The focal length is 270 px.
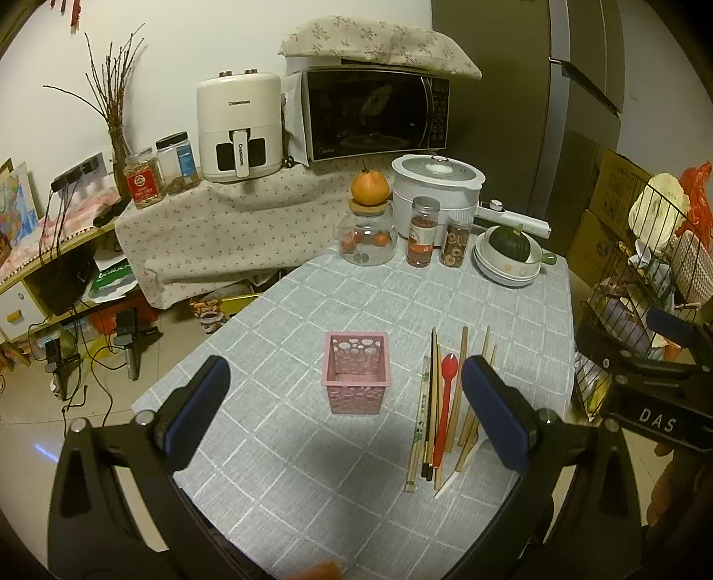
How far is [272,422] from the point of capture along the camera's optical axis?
337mm

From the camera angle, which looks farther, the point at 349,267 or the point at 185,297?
the point at 185,297

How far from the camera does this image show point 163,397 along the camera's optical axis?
35.0 cm

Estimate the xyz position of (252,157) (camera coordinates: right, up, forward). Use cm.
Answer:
(-23.4, 31.4, 61.9)

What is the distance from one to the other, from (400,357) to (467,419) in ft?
0.484

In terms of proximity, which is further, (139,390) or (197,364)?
(139,390)

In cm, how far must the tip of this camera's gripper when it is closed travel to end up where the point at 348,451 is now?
25.7

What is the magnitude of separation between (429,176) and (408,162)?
4.31 inches

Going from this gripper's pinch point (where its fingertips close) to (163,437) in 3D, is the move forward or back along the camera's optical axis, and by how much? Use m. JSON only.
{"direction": "back", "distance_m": 0.071}

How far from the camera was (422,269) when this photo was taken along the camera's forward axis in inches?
23.10

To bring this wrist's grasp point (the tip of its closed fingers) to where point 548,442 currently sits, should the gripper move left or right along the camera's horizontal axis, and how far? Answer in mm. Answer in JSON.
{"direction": "right", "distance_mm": 61}

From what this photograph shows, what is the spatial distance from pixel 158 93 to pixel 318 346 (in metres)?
0.909

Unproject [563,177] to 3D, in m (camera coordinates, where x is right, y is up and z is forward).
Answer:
(0.688, 0.324, 0.608)

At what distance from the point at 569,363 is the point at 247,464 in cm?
56.1

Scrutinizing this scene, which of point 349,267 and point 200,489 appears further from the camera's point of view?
point 349,267

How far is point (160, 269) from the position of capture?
64.6 cm

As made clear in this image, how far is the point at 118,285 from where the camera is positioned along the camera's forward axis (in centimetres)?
60.4

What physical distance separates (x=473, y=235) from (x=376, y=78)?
0.494m

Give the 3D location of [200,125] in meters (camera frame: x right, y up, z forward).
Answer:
(-0.368, 0.399, 0.548)

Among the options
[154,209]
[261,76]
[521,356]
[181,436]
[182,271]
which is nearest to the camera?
[181,436]

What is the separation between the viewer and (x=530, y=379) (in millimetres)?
361

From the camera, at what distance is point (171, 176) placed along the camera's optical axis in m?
0.583

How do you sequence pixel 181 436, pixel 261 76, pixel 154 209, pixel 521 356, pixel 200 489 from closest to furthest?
pixel 181 436 < pixel 200 489 < pixel 521 356 < pixel 261 76 < pixel 154 209

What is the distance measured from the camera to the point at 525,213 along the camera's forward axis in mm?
739

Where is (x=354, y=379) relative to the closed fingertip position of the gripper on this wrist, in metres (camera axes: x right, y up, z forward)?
(0.015, -0.111, 0.258)

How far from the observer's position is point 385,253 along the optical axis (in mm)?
597

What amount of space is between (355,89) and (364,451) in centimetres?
73.8
